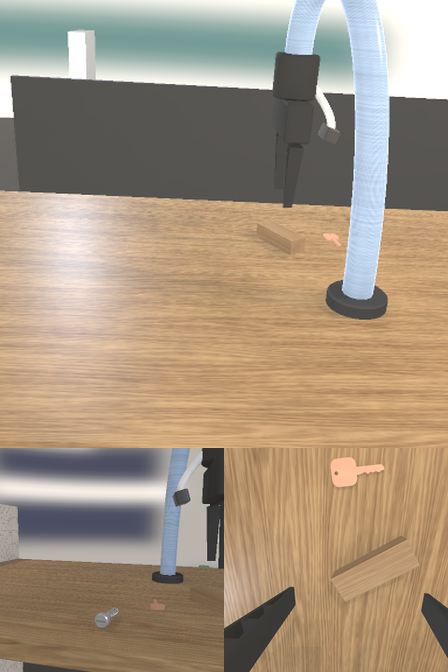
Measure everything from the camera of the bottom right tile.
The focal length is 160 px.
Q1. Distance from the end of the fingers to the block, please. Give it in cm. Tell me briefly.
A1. 6.1cm in a straight line.

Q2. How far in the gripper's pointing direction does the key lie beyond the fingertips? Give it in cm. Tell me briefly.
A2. The key is 8.1cm ahead.

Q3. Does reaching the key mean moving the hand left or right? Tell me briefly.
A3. Going by the photo, left.

